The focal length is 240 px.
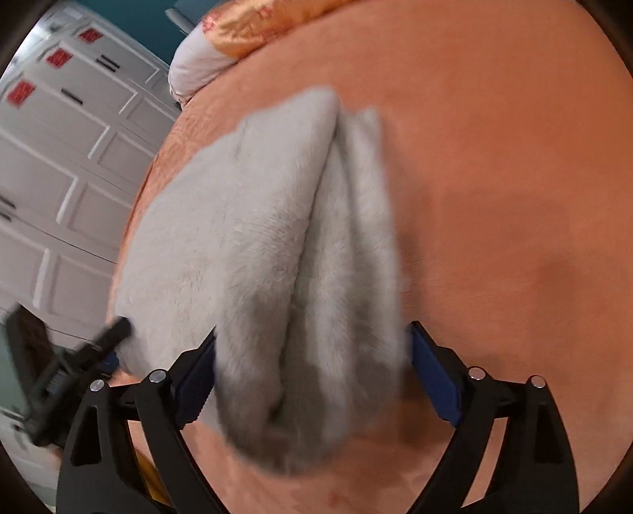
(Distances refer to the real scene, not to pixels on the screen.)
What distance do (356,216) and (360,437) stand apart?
12.6cm

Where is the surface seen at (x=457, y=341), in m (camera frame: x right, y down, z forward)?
(0.070, 0.041, 0.103)

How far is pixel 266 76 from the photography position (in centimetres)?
36.7

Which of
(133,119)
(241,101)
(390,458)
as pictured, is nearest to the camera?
(390,458)

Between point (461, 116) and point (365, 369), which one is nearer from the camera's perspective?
point (365, 369)

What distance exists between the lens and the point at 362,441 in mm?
105

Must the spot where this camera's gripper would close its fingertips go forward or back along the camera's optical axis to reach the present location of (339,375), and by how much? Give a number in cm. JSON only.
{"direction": "back", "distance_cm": 2.4}

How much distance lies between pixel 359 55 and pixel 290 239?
11.44 inches

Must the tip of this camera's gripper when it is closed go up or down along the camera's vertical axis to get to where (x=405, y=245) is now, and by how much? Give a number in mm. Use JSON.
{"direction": "up", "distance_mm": 44}

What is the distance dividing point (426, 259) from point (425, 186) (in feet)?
0.16

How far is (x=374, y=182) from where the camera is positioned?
143mm

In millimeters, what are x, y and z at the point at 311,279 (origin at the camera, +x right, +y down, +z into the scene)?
(-3, 11, 123)

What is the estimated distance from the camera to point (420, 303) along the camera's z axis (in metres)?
0.12

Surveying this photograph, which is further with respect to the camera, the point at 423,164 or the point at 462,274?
the point at 423,164

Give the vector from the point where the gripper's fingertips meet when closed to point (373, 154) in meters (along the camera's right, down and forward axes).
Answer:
(0.036, -0.106, 0.022)

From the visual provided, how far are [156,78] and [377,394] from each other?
85.00 inches

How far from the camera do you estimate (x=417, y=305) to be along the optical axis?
12.1 cm

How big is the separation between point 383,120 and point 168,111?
183.2 centimetres

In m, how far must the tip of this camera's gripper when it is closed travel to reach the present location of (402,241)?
0.07

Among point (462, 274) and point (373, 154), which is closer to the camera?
point (462, 274)

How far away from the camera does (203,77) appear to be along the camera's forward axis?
0.68 metres

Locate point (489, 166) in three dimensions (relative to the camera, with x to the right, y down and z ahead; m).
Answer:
(0.108, -0.058, 0.118)

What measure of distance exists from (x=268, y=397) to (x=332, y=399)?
0.03 metres

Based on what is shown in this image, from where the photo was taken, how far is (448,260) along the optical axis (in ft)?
0.39

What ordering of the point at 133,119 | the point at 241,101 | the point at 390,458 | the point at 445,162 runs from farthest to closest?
the point at 133,119, the point at 241,101, the point at 445,162, the point at 390,458

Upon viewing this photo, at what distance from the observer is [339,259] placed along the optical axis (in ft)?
0.41

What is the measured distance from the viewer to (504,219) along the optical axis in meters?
0.11
